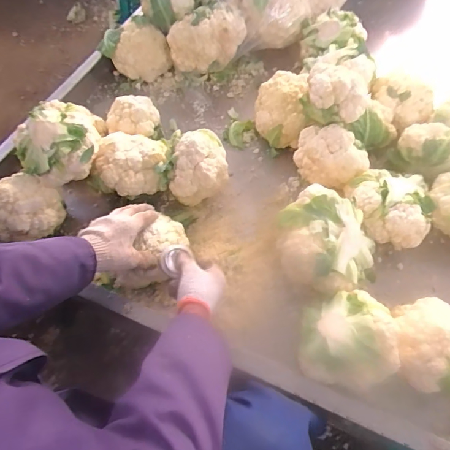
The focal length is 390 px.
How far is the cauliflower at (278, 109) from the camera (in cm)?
92.9
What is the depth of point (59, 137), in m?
0.71
